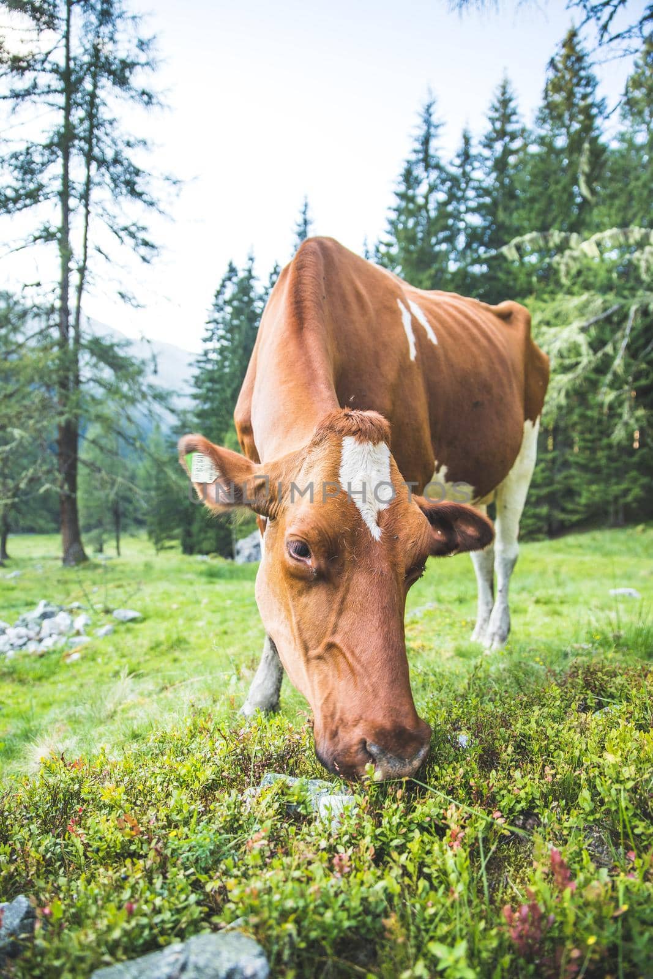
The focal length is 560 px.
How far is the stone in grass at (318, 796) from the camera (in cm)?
196.9
